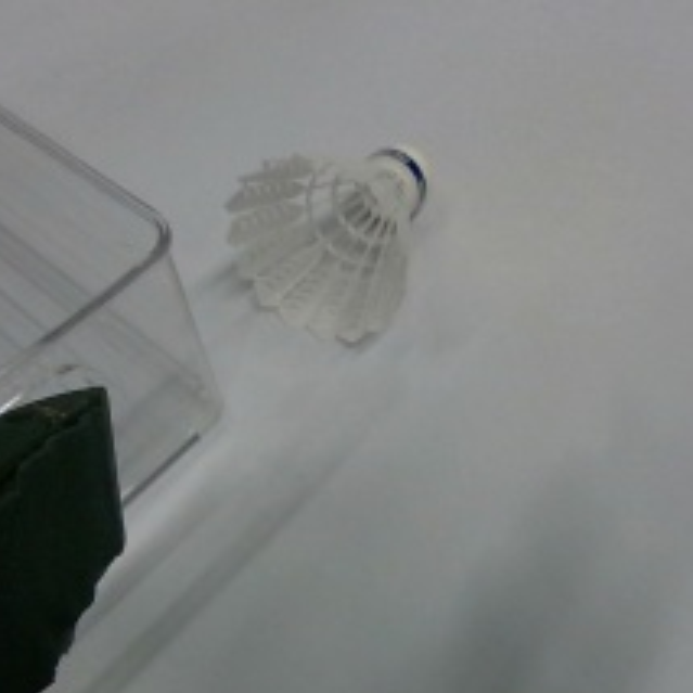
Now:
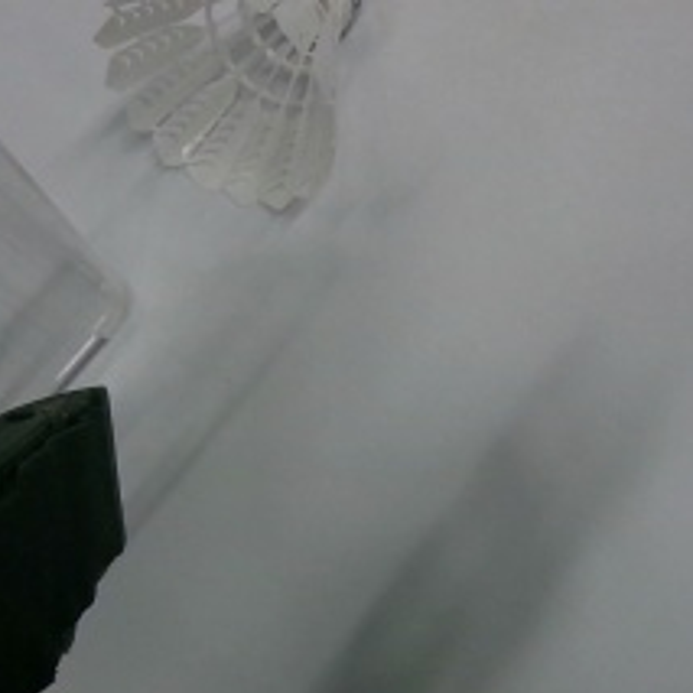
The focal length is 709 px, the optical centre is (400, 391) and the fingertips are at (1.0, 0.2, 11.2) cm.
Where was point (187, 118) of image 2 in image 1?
[282, 272]
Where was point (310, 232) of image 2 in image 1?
[377, 362]
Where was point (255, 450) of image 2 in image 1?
[320, 536]
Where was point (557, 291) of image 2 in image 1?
[587, 413]
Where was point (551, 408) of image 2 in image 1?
[583, 506]
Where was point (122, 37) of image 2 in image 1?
[244, 206]
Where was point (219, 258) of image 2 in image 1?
[299, 378]
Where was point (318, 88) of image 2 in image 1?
[390, 252]
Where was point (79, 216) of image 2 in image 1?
[202, 328]
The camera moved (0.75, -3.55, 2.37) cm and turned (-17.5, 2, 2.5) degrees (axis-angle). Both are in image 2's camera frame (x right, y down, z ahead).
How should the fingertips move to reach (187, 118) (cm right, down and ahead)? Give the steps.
Match in image 1: (282, 272)
Lens distortion: small
Without the rotation = (282, 272) rotated by (17.5, -2, -2.5) degrees = (231, 34)
Parallax in y = 34 − 118 = -84 px
Pixels from centre = 34 − 391 = -357 px
Depth = (focal length × move down − pixels from centre × move ahead) ÷ parallax = (709 × (-3.55) − (-357) × 2.37) ÷ (-84) = (-2516.95 − (-846.09)) ÷ (-84) = -1670.86 ÷ (-84) = 19.9 cm
Right of the camera = (x − centre x) × depth ÷ focal length = (187 − 400) × 19.9 ÷ 709 = -6.0 cm
Down from the camera = (y − centre y) × depth ÷ focal length = (118 − 391) × 19.9 ÷ 709 = -7.7 cm
Offset = (right, down, depth) − fingertips = (-6.0, -7.7, 19.9) − (1.0, 0.2, 11.2) = (-7.0, -7.9, 8.7) cm
Is that point where the fingertips would close? no
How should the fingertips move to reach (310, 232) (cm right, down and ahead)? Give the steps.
Match in image 1: (377, 362)
Lens distortion: small
Without the rotation = (377, 362) rotated by (17.5, -2, -2.5) degrees = (344, 137)
Parallax in y = 137 − 232 = -95 px
Pixels from centre = 137 − 391 = -254 px
Depth = (focal length × move down − pixels from centre × move ahead) ÷ parallax = (709 × (-3.55) − (-254) × 2.37) ÷ (-95) = (-2516.95 − (-601.98)) ÷ (-95) = -1914.97 ÷ (-95) = 20.2 cm
Right of the camera = (x − centre x) × depth ÷ focal length = (310 − 400) × 20.2 ÷ 709 = -2.6 cm
Down from the camera = (y − centre y) × depth ÷ focal length = (232 − 391) × 20.2 ÷ 709 = -4.5 cm
Offset = (right, down, depth) − fingertips = (-2.6, -4.5, 20.2) − (1.0, 0.2, 11.2) = (-3.6, -4.7, 9.0) cm
Is that point where the fingertips would close? no
